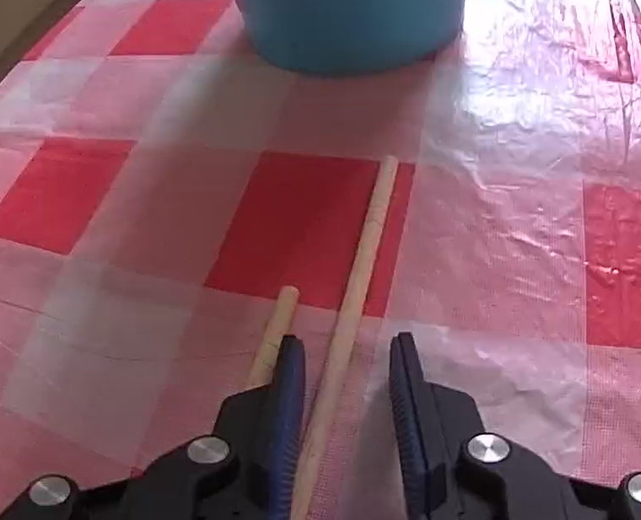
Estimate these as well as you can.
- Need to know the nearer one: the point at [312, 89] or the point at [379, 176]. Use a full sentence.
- Of the point at [379, 176] and the point at [312, 89], the one nearer the lens is the point at [379, 176].
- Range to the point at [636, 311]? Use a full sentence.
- Along the camera's viewing axis, the point at [636, 311] is 4.8 in out.
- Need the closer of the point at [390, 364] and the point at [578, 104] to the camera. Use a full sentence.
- Of the point at [390, 364] and the point at [578, 104], nearest the camera position is the point at [390, 364].
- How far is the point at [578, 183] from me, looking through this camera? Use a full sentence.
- As far as I can tell, the point at [578, 183] is 5.8 in from the camera.
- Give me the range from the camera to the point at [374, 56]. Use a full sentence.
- The z-distance from the camera to the point at [374, 56] is 7.0 in.
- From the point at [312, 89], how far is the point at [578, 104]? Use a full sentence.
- In the real scene, the point at [312, 89] and the point at [578, 104] are separated by 4.0 in, point to point.
